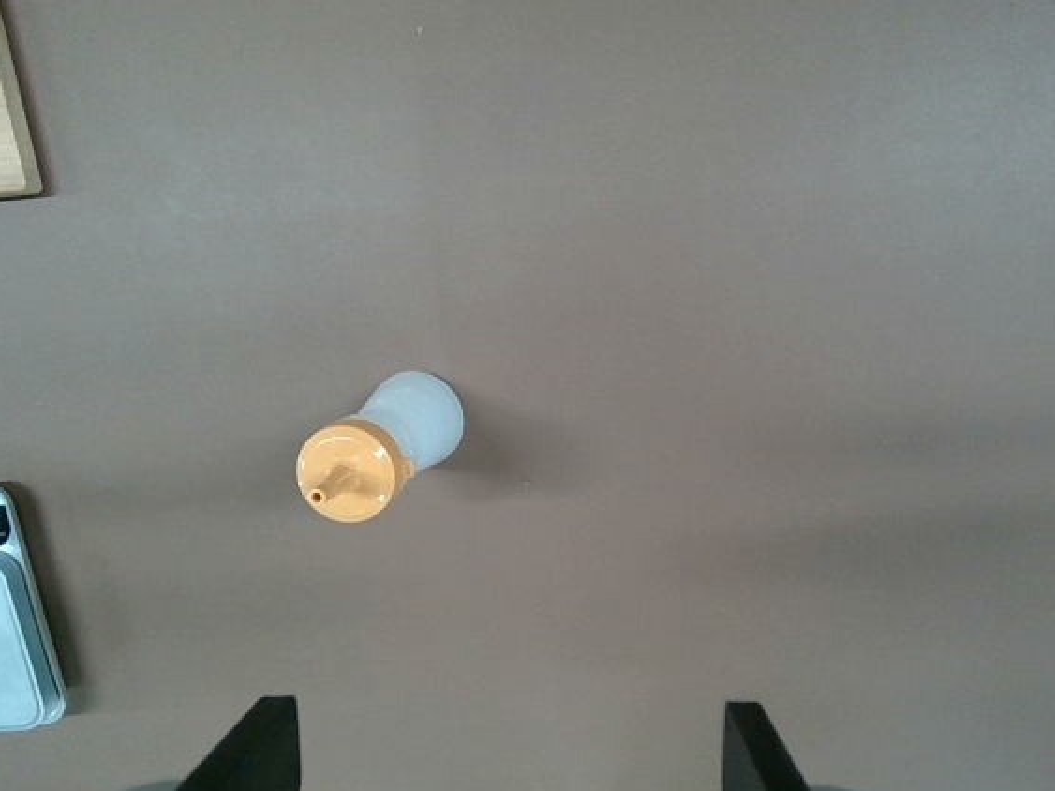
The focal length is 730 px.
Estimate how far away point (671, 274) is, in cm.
49.9
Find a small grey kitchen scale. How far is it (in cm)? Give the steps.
Position in the image: (12, 688)
Opposite edges: (13, 508), (13, 730)
Span in the image = 730 - 508 = 222 px
Actual span: about 17.9 cm
Distance from the camera = focal length * actual span / span in the image = 730 * 17.9 / 222 = 58.9 cm
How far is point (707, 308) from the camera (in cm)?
50.3
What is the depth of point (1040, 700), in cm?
56.4
